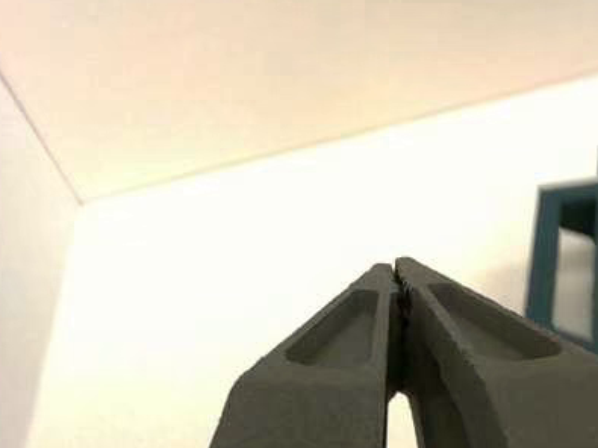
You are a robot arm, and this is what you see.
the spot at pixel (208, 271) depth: 0.568 metres.
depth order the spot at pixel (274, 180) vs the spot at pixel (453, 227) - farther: The spot at pixel (274, 180).
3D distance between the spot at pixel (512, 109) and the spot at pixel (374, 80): 0.134 metres.
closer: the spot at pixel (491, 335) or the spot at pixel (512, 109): The spot at pixel (491, 335).
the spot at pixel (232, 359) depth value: 0.502 metres.
